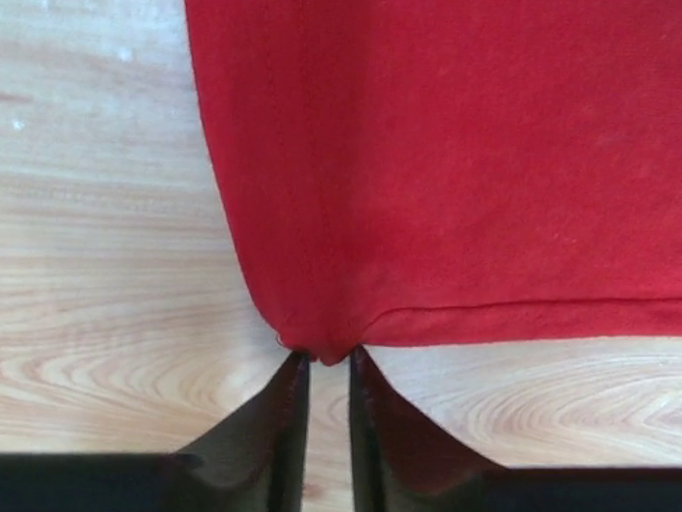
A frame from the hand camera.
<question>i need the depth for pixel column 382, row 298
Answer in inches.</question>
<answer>5.3</answer>
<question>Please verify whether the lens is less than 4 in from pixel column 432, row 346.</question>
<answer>no</answer>
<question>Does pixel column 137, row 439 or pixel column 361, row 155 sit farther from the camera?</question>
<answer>pixel column 137, row 439</answer>
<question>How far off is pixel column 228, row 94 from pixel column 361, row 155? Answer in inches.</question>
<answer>1.1</answer>
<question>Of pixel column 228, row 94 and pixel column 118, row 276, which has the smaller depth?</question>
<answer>pixel column 228, row 94</answer>
